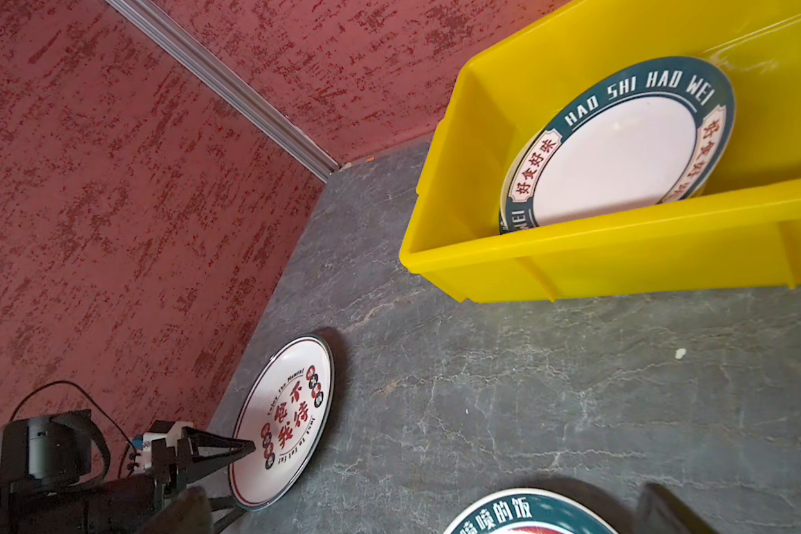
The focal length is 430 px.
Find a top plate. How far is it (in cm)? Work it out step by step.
Location: (630, 147)
Edge pixels: (515, 158), (733, 116)
Apparent span = √((733 - 515)² + (158 - 116)²) = 222 px
Real span ≈ 17.9 cm
Distance from the camera = focal length · real span / apparent span = 430 · 17.9 / 222 = 34.7 cm
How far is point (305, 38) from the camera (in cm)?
62.6
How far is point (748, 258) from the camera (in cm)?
24.2
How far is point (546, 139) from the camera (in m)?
0.412
